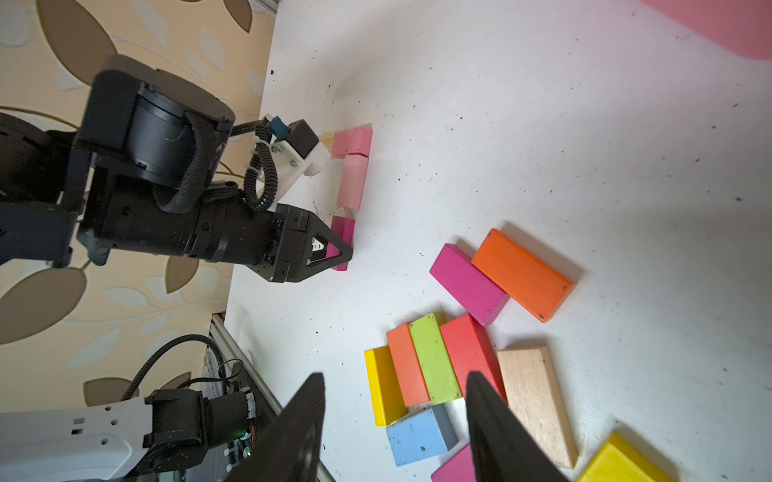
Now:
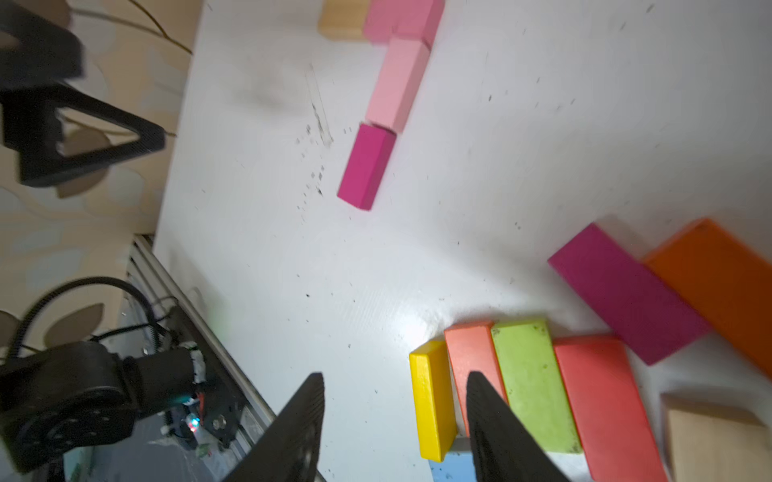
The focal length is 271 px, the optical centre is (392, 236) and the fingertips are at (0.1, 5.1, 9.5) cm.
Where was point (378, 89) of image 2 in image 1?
[342, 187]
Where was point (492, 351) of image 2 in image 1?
[411, 339]
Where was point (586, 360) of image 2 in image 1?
[456, 332]
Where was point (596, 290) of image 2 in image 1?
[453, 285]
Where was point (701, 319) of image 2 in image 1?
[500, 290]
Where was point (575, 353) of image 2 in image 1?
[450, 328]
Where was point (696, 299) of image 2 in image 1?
[496, 278]
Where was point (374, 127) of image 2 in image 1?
[341, 210]
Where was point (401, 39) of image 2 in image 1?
[350, 156]
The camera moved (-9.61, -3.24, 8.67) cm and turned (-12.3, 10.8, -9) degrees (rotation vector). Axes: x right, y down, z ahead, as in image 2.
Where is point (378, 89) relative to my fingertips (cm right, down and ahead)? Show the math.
In image 1: (342, 187)
Lens distortion: small
With the camera's turn undone = (342, 187) rotated by (12.3, -10.8, 9) degrees = (295, 106)
Disparity in x = 295 - 378 = -83 px
Pixels from centre = 295 - 392 = -97 px
Depth = (focal length * move right - pixels from centre * move ahead) / disparity = (271 * (-9.61) - (-97) * 8.67) / (-83) = (-2604.31 - (-840.99)) / (-83) = -1763.32 / (-83) = 21.2 cm
Right of the camera ~ -1.1 cm
Down from the camera ~ -10.7 cm
From the fingertips = (right, down, depth) - fingertips = (-1.1, -10.7, 21.2) - (0.1, 5.1, 9.5) = (-1.2, -15.8, 11.7) cm
Between the fingers? no
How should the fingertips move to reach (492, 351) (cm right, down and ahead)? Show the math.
In image 1: (411, 339)
Lens distortion: small
With the camera's turn undone = (411, 339) rotated by (12.3, -10.8, 9) degrees = (349, 275)
Disparity in x = 349 - 492 = -143 px
Pixels from centre = 349 - 392 = -43 px
Depth = (focal length * move right - pixels from centre * move ahead) / disparity = (271 * (-9.61) - (-43) * 8.67) / (-143) = (-2604.31 - (-372.81)) / (-143) = -2231.5 / (-143) = 15.6 cm
Right of the camera ~ 5.8 cm
Down from the camera ~ 6.2 cm
From the fingertips = (right, down, depth) - fingertips = (5.8, 6.2, 15.6) - (0.1, 5.1, 9.5) = (5.7, 1.1, 6.1) cm
Between the fingers? no
